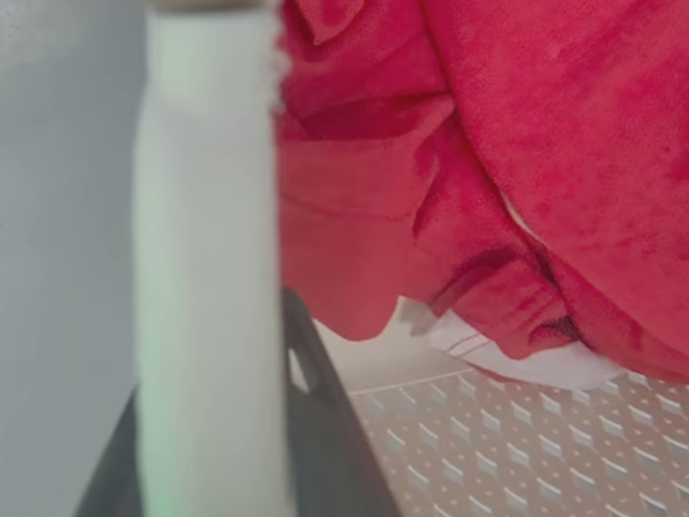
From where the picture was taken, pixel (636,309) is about 223 mm away.
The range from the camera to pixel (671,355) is 236 mm.
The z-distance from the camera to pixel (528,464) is 224 mm.
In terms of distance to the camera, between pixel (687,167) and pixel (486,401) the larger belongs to pixel (486,401).
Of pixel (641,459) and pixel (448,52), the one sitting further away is pixel (641,459).
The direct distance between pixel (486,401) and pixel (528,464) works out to 28 mm.
